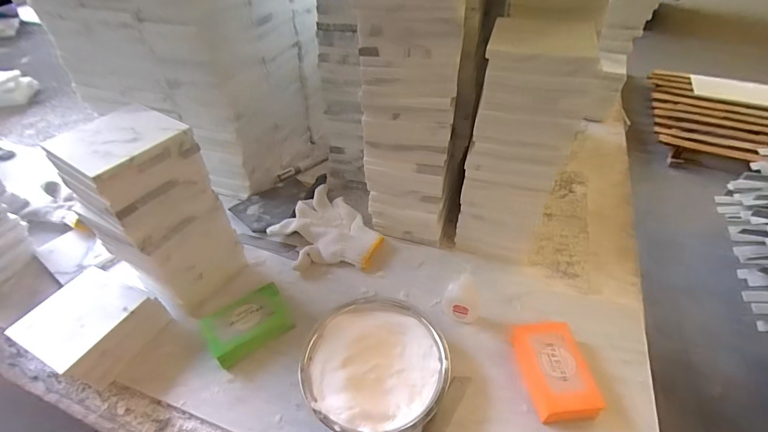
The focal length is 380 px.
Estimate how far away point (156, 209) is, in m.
0.407
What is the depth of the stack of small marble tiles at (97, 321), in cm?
44.1
